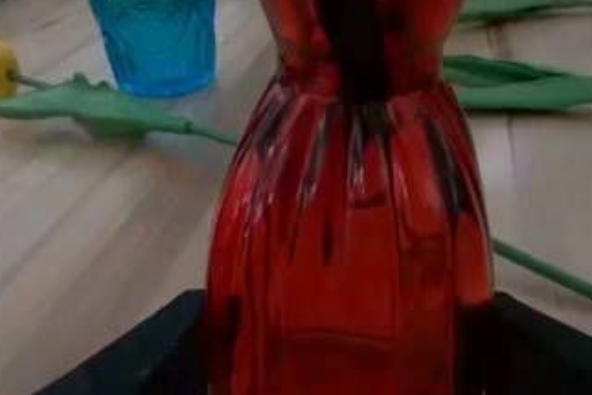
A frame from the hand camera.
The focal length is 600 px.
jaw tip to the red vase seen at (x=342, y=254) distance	2.1 centimeters
